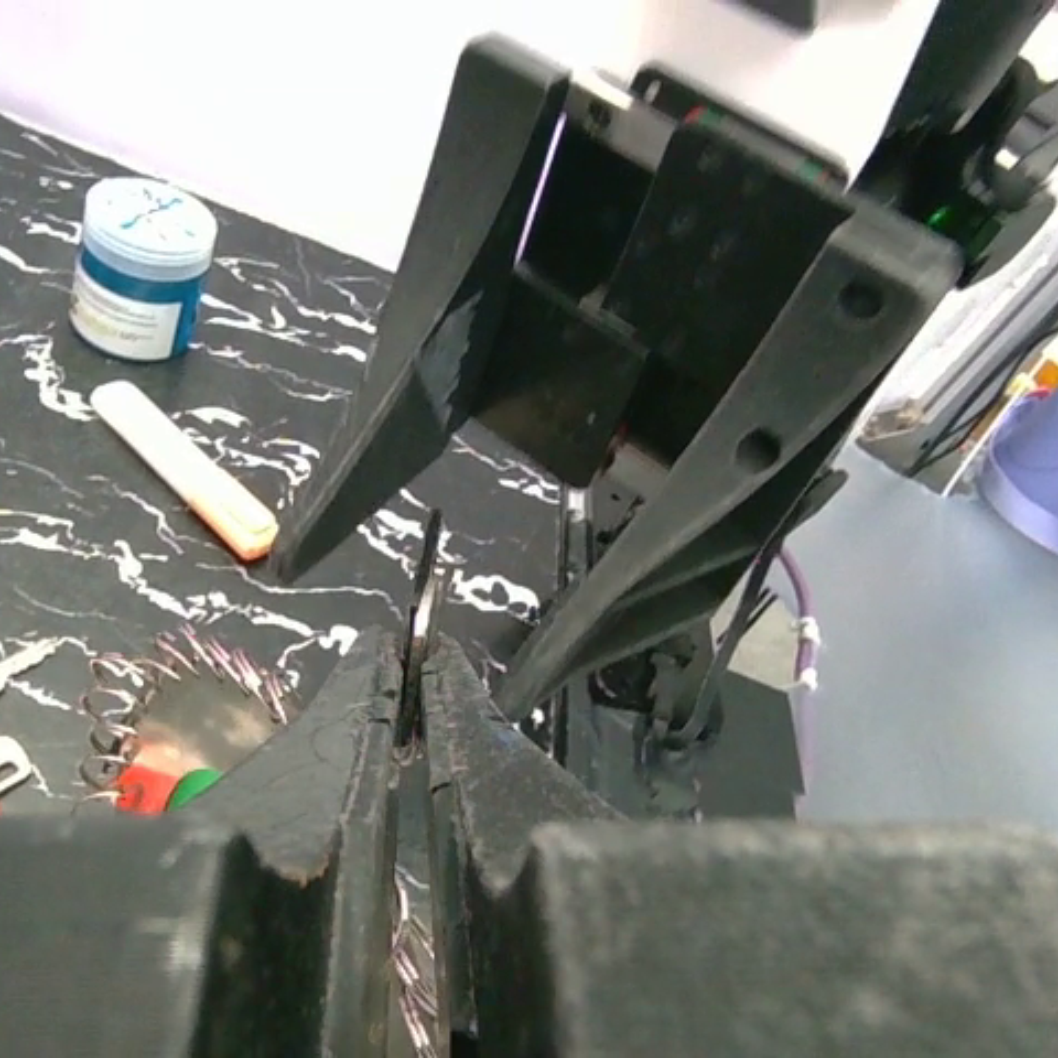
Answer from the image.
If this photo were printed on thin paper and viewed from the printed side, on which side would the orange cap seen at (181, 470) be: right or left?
Left.
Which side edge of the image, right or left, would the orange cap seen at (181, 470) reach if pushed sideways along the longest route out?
Right.
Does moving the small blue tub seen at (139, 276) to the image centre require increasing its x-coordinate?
Yes.
